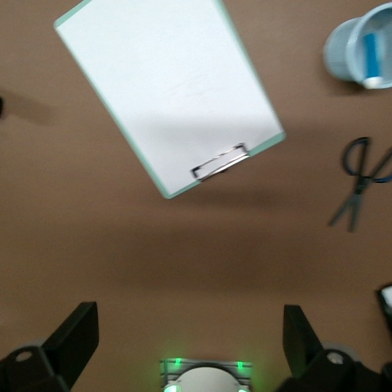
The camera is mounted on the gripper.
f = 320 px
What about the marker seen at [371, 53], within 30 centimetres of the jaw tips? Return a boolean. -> False
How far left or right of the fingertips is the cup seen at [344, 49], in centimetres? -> It comes to 16.9 centimetres right.
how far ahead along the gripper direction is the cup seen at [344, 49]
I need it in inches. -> Looks like 9.4 inches.
